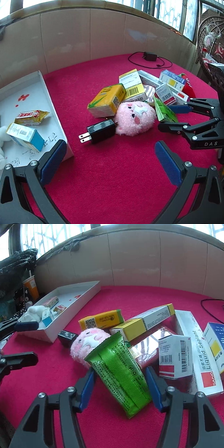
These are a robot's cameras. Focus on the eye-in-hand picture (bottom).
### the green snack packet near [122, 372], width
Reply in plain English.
Close to 4.0 cm.

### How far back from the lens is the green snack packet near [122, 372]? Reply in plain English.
The green snack packet near [122, 372] sits about 10.4 cm away.

